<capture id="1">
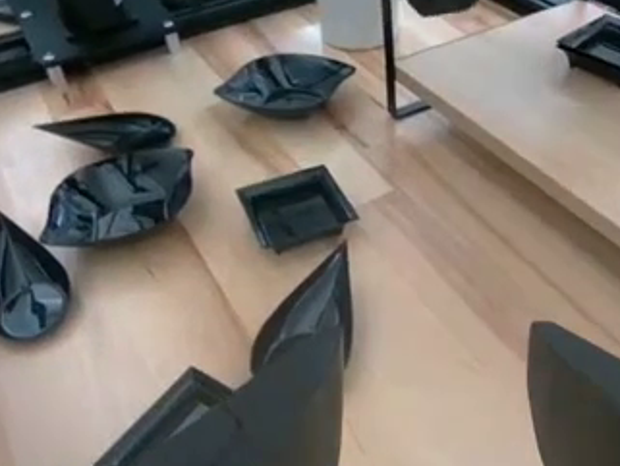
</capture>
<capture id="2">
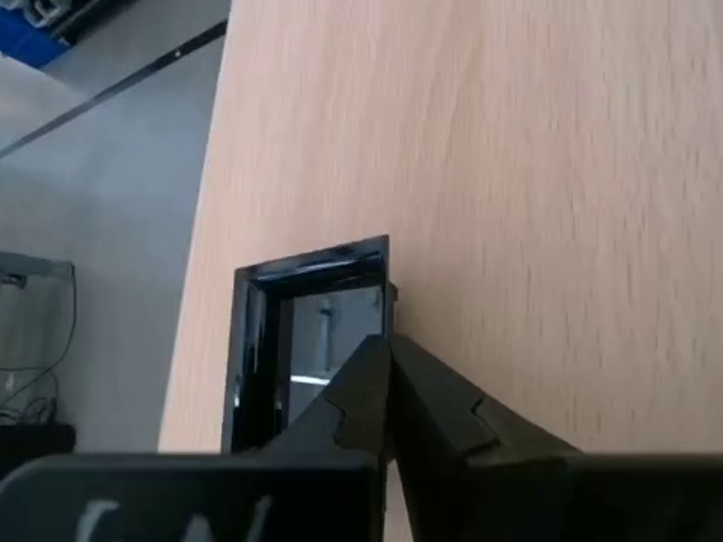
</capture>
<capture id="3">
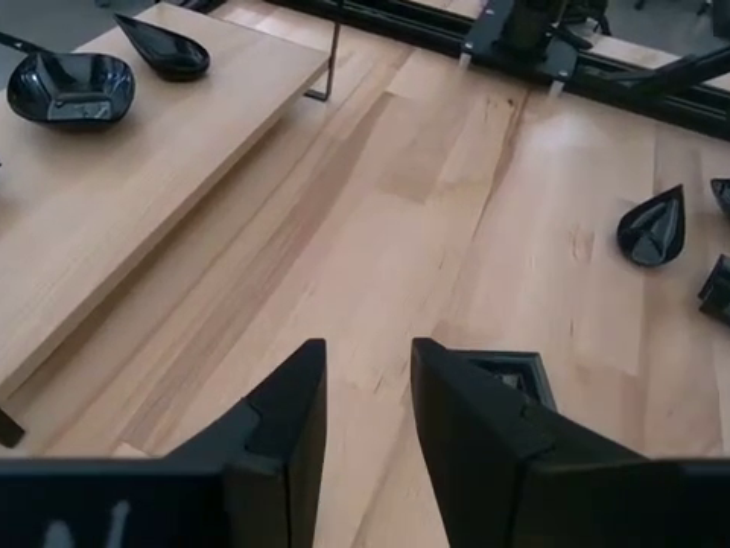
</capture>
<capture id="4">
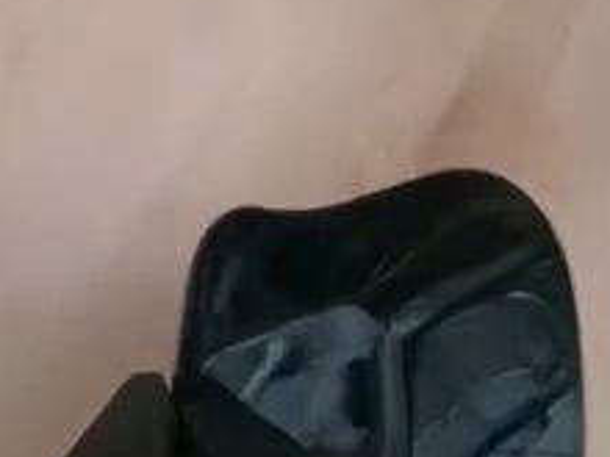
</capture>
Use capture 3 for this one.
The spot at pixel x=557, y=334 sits 35.5 centimetres from the camera.
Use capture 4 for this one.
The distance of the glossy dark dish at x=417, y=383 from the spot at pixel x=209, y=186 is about 6.3 centimetres.
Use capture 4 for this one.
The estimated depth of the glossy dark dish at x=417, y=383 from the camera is 12.7 centimetres.
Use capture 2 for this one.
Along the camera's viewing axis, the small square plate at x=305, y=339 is 13.3 centimetres out.
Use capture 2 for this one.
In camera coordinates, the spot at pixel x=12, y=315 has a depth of 247.3 centimetres.
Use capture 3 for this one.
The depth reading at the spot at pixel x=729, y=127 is 55.1 centimetres.
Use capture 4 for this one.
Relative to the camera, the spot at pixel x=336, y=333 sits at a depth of 12.2 centimetres.
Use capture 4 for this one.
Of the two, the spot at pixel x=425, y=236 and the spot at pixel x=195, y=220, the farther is the spot at pixel x=195, y=220.
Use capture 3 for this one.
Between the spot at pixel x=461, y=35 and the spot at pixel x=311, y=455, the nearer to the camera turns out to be the spot at pixel x=311, y=455.
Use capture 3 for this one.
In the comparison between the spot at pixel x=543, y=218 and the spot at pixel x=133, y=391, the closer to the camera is the spot at pixel x=133, y=391.
